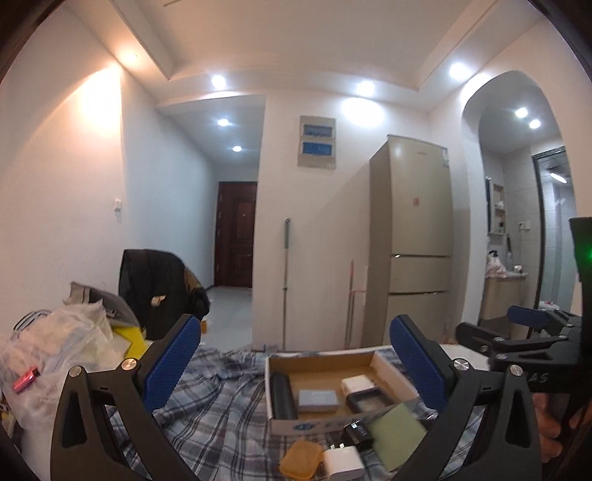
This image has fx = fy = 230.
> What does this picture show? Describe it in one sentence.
A gripper's view of a bright, high-ceilinged room with a tall fridge at the back and an open box of small objects on a checked cloth, with a few more objects lying beside it.
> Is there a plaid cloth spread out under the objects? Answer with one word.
Yes
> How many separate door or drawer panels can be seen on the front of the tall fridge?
Three panels
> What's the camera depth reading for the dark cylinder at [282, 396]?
about 328 millimeters
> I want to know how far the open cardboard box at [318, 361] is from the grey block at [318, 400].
about 121 millimeters
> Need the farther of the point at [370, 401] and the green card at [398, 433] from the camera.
the point at [370, 401]
